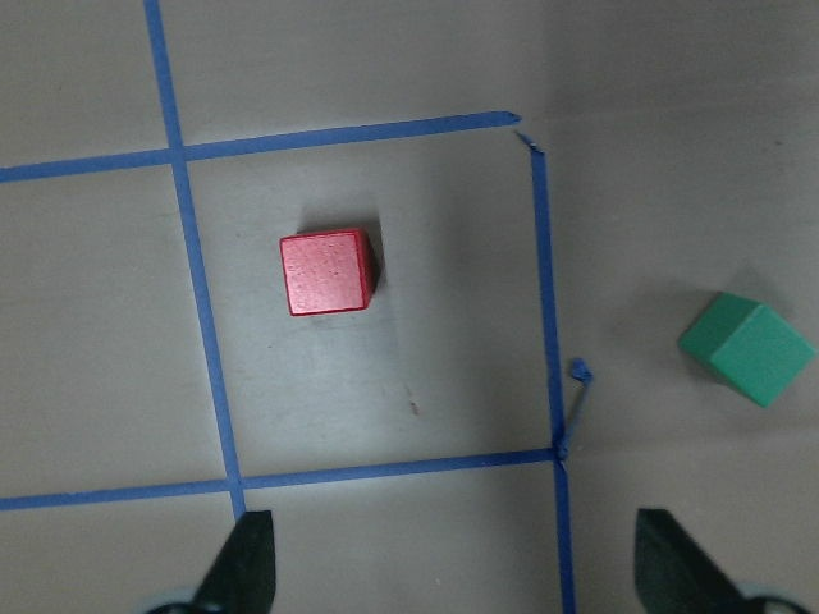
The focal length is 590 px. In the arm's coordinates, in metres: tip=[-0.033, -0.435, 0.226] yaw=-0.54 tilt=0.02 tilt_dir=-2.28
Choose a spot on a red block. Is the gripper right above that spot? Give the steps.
Red block: pixel (328, 265)
Going straight down, the gripper lands at: (434, 342)
Gap right in the picture ≈ -0.064 m
Gap up in the picture ≈ 0.058 m
Picture right, in the arm's axes = (cos(yaw), sin(yaw)) = (cos(-0.54), sin(-0.54)) = (0.858, -0.514)
Picture up, in the arm's axes = (-sin(yaw), cos(yaw)) = (0.514, 0.858)
Move = gap right × picture right + gap up × picture up = -0.064 × (0.858, -0.514) + 0.058 × (0.514, 0.858) = (-0.025, 0.083) m
New position = tip + move = (-0.033, -0.435) + (-0.025, 0.083) = (-0.058, -0.352) m
Distance to move = √((-0.025)² + 0.083²) = 0.087 m
Lined up (within 0.02 m)? 0.087 ≥ 0.02, so no
